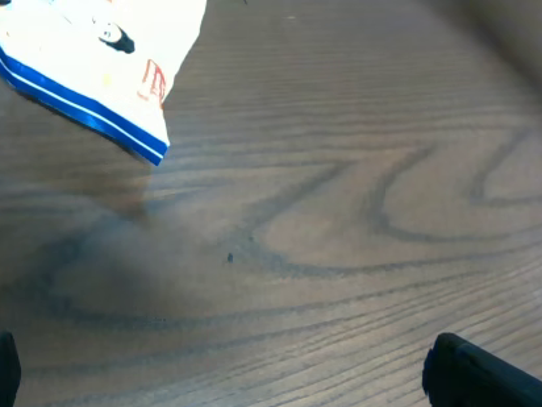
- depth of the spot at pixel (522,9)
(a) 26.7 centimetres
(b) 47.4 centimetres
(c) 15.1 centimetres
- b
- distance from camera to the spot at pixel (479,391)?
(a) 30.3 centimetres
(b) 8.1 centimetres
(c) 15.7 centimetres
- b
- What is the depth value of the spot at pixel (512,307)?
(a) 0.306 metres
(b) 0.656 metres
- a
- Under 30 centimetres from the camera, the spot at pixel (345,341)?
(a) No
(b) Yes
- b
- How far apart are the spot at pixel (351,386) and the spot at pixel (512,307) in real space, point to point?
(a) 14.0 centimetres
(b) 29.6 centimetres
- a
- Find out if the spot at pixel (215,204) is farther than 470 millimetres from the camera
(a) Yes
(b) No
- b
